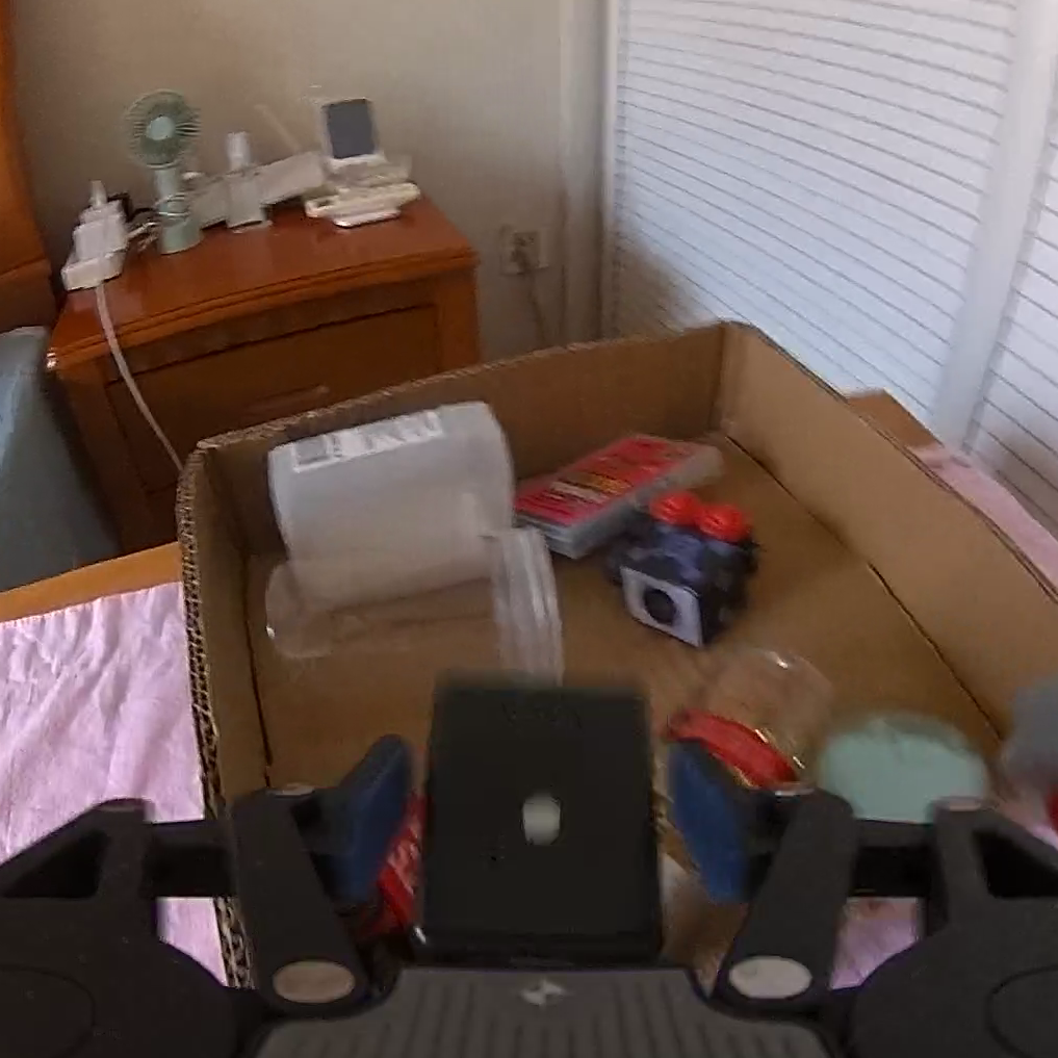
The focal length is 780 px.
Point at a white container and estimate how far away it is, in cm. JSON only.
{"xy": [396, 507], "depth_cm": 26.6}
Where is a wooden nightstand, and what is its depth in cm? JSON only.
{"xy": [292, 314], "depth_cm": 74.6}
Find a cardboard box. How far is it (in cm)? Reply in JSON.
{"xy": [905, 596], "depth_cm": 28.0}
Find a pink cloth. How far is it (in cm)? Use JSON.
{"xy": [44, 718], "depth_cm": 26.7}
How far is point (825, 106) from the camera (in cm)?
64.8
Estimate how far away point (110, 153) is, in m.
0.831
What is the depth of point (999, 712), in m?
0.237
